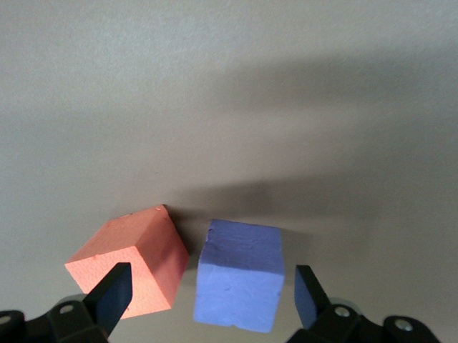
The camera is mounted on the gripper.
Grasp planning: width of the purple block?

Approx. 6.0 centimetres.

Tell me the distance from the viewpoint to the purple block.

Approx. 19.2 centimetres.

